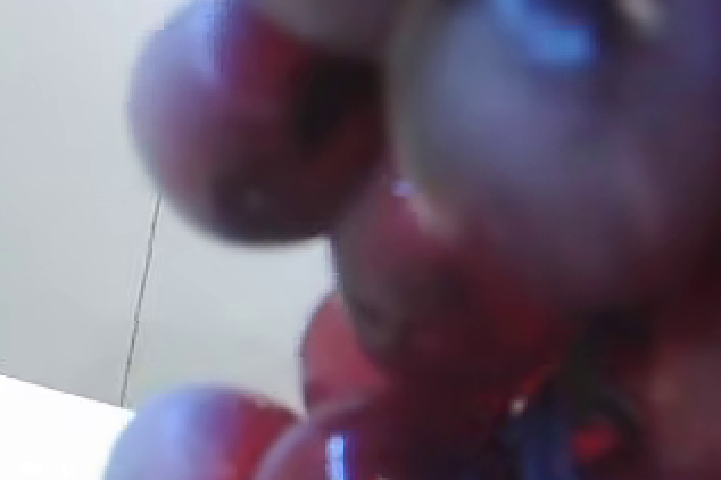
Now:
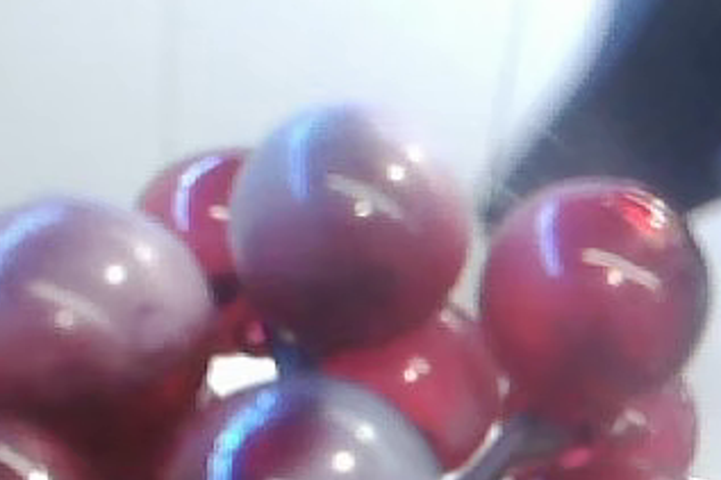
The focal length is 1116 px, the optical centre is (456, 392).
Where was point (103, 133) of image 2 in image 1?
out of view
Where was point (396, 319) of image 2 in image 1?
moved
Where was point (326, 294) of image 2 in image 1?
moved
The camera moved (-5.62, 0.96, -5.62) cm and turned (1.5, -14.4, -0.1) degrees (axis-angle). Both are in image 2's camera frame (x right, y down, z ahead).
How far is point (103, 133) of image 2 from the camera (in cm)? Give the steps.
In image 1: out of view, so can't triangulate
Depth by eye ≈ 62.8 cm
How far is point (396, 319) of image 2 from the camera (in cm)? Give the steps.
In image 1: it moved, so can't triangulate
Depth by eye ≈ 9.3 cm
